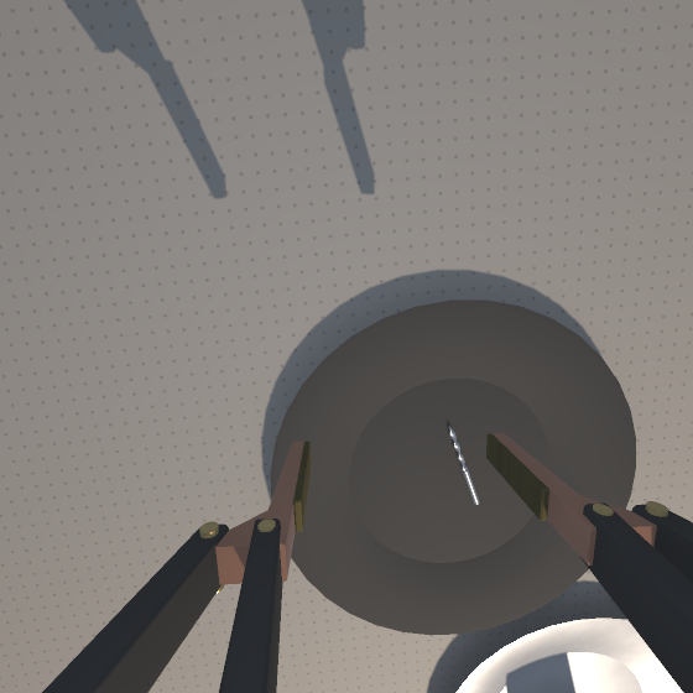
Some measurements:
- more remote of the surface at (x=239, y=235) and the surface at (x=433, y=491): the surface at (x=433, y=491)
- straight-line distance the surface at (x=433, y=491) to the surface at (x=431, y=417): 60 mm
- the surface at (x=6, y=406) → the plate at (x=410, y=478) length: 289 mm
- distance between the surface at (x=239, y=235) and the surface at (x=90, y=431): 174 mm
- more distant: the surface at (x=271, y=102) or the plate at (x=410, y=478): the plate at (x=410, y=478)
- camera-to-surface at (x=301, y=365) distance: 241 mm
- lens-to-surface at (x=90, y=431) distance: 245 mm
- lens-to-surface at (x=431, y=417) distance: 248 mm
